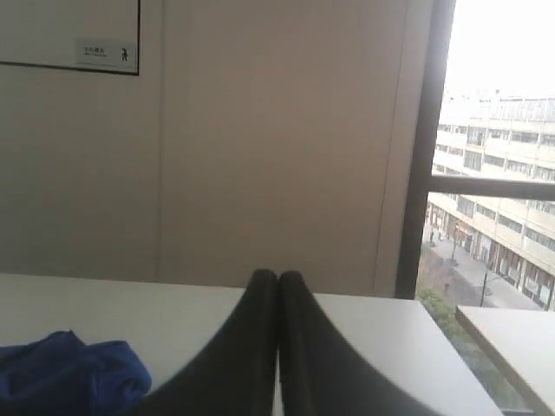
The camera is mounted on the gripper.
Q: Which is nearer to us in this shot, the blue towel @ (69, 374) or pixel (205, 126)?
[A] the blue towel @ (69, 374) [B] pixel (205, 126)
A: [A] the blue towel @ (69, 374)
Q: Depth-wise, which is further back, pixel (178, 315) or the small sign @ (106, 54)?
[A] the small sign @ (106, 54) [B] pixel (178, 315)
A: [A] the small sign @ (106, 54)
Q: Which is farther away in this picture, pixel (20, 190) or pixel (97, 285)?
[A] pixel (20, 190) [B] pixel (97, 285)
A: [A] pixel (20, 190)
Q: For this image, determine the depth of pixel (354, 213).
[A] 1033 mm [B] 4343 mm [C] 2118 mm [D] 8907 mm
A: [A] 1033 mm
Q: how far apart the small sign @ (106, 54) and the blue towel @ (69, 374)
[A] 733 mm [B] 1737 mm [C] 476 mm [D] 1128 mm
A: [A] 733 mm
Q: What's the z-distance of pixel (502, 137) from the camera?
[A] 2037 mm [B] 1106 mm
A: [B] 1106 mm
